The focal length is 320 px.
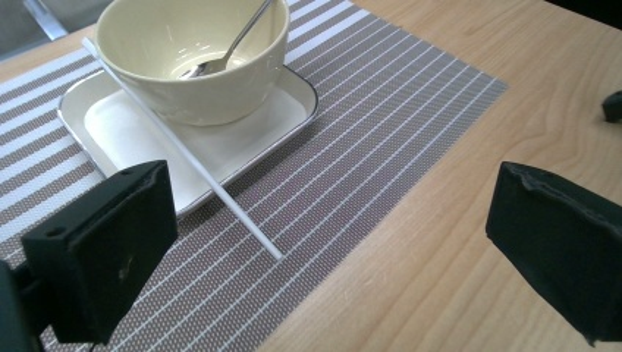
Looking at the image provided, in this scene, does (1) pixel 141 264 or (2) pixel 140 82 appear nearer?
(1) pixel 141 264

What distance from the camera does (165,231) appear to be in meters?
0.079

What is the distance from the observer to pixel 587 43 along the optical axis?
0.995 feet

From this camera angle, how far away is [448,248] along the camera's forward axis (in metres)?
0.192

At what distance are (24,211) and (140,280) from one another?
19.6 centimetres

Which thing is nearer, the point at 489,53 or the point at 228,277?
the point at 228,277

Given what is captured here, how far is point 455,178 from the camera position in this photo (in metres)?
0.219

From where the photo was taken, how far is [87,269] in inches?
2.19

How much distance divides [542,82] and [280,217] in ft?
0.832

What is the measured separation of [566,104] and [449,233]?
16.7 cm

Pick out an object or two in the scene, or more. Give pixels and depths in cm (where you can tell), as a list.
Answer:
- white square plate (283, 110): 24.6 cm
- cream bowl (213, 88): 18.0 cm
- thin white stick (216, 185): 18.5 cm
- striped placemat (367, 147): 23.2 cm
- metal spoon (211, 68)

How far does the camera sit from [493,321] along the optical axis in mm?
171

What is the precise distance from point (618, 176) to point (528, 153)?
0.194 ft

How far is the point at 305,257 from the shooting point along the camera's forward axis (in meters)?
0.188

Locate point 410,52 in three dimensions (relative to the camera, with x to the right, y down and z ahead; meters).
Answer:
(0.091, -0.114, 0.291)

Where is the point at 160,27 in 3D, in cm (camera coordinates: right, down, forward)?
(-11.1, -11.1, 23.4)

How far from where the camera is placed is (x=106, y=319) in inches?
2.37
